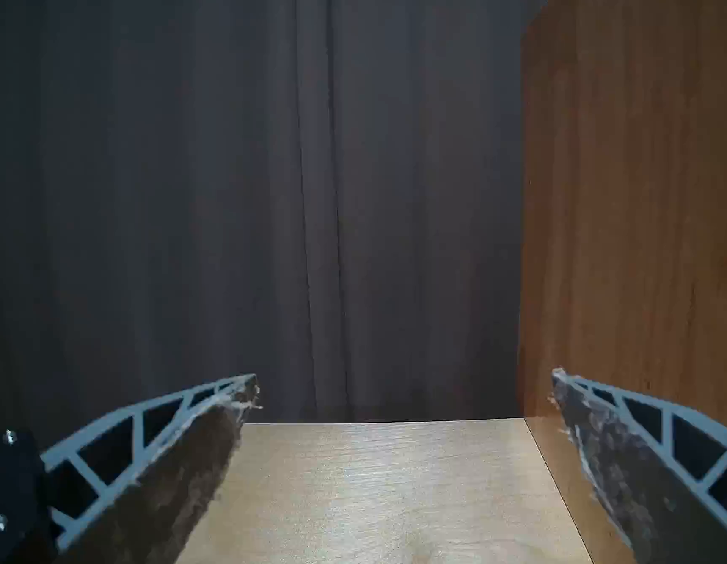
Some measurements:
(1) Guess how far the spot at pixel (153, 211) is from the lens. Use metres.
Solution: Looks like 0.962 meters.
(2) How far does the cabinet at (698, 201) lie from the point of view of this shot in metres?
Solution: Roughly 0.139 meters.
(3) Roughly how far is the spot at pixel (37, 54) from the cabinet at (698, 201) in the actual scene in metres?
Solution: I'd say 1.347 meters.
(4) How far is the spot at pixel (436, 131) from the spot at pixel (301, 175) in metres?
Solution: Roughly 0.313 meters in a straight line.
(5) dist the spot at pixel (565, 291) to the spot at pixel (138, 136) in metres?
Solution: My estimate is 0.988 meters.
